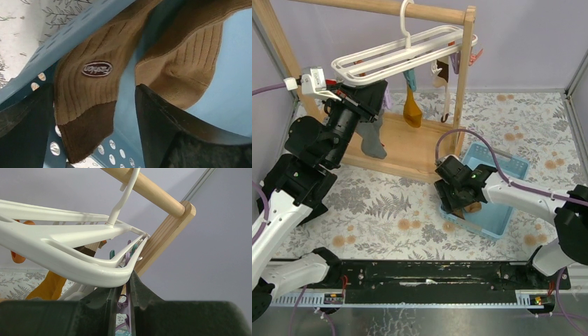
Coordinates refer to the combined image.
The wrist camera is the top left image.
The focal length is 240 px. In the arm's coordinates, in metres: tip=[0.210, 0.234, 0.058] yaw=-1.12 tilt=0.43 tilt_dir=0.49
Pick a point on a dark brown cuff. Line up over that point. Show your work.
Dark brown cuff: pixel (89, 132)
Going straight down, the gripper lands at: (94, 88)
Gap right in the image ≈ -0.003 m
Gap up in the image ≈ -0.029 m
Image right, in the arm's axes = (cos(yaw), sin(yaw)) = (cos(-1.12), sin(-1.12)) = (0.436, -0.900)
Image up, in the arm's axes = (-sin(yaw), cos(yaw)) = (0.900, 0.436)
Move = gap right * image right + gap up * image up = -0.003 * (0.436, -0.900) + (-0.029) * (0.900, 0.436) = (-0.027, -0.010) m
Goal = tip + move = (0.210, 0.234) + (-0.027, -0.010) = (0.183, 0.224) m
Length of the move = sqrt((-0.027)^2 + (-0.010)^2) = 0.029 m
Lined up before moving (within 0.02 m)? 0.029 >= 0.02, so no
